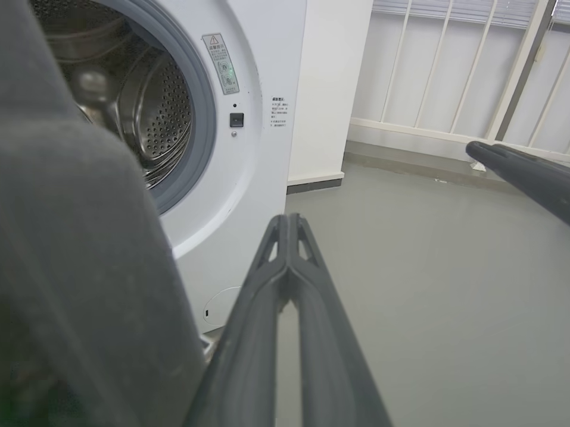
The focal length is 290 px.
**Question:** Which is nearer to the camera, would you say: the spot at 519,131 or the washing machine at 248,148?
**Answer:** the washing machine at 248,148

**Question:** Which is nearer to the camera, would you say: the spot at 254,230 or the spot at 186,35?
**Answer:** the spot at 186,35

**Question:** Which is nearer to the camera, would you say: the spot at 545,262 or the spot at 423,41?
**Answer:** the spot at 545,262

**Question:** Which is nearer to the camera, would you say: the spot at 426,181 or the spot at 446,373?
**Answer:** the spot at 446,373

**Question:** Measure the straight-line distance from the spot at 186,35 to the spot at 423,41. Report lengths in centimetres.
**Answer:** about 167.5 cm

